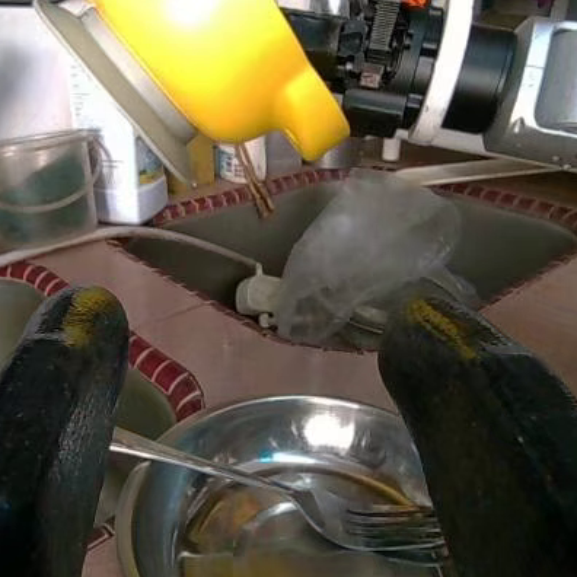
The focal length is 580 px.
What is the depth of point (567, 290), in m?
0.45
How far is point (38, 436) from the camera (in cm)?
6.3
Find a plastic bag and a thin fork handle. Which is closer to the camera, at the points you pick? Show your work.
Plastic bag: pixel (386, 233), depth ≈ 68.2 cm
Thin fork handle: pixel (127, 443), depth ≈ 25.3 cm
Comparison: 25.3 < 68.2
Closer to the camera: thin fork handle
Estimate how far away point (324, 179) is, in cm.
77.0
